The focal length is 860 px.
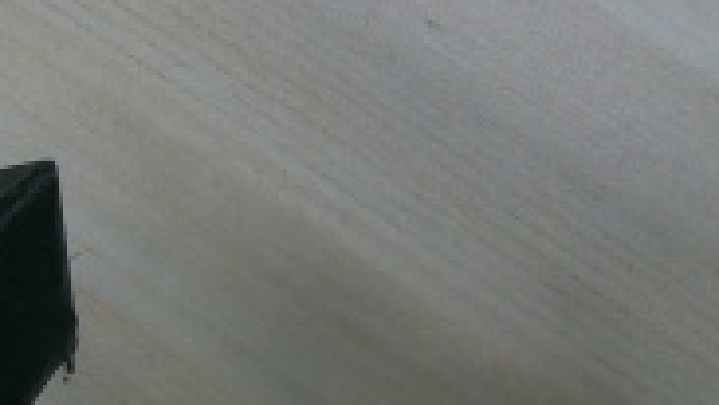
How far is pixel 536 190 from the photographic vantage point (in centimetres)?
13.4

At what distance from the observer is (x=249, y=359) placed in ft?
0.425

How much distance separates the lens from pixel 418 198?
0.133 meters

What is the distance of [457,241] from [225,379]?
4.0 centimetres

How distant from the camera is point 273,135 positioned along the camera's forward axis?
134 millimetres

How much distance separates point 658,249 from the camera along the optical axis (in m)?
0.133

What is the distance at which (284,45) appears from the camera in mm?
135

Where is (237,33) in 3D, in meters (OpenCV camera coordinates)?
(-0.019, -0.027, 0.135)

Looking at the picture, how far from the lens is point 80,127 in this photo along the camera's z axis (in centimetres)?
13.3

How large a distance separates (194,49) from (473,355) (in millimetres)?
64

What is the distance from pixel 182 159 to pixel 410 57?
0.039 m

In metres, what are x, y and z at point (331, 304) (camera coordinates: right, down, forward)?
(-0.004, 0.015, 0.131)

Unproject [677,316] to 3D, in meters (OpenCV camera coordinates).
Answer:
(0.050, 0.018, 0.132)

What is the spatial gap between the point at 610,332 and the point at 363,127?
50 mm

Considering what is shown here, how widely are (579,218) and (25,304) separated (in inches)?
3.28

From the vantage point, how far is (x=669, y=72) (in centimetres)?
13.7

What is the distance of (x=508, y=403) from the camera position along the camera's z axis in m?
0.130
